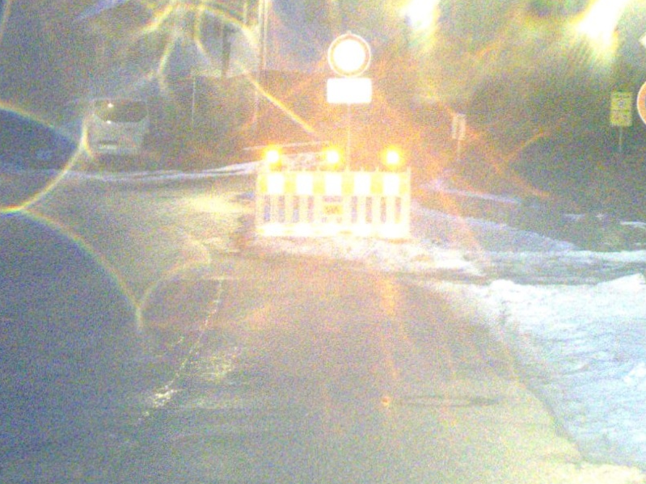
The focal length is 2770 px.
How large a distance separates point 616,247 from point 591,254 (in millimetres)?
323

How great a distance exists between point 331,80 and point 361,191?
164 centimetres

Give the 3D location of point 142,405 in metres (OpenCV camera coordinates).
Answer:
(-1.09, 0.98, 16.84)

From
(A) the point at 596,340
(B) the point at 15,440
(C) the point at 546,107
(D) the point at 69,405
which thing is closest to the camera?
(B) the point at 15,440

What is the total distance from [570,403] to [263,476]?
168 inches

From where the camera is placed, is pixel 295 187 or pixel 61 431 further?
pixel 295 187

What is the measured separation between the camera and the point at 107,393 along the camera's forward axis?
17.7 m

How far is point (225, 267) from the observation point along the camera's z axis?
38264 millimetres

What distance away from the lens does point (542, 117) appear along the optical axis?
38.2m

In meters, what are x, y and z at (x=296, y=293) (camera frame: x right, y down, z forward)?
(-0.37, 0.71, 38.24)

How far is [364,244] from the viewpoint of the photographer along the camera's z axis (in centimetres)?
3823

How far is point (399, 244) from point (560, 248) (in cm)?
222

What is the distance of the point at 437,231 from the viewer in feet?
126

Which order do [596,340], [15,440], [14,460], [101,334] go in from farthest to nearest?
[101,334] > [596,340] > [15,440] > [14,460]

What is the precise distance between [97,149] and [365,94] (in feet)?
121

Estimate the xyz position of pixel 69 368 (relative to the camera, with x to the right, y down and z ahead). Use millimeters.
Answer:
(-1835, 915, 20162)

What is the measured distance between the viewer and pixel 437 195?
38.3 meters

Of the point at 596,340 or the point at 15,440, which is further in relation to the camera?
the point at 596,340

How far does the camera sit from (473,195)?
38.4m

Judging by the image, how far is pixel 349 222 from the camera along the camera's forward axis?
38277mm

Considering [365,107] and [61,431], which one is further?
[365,107]

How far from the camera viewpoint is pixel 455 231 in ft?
126

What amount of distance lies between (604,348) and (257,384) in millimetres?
17158
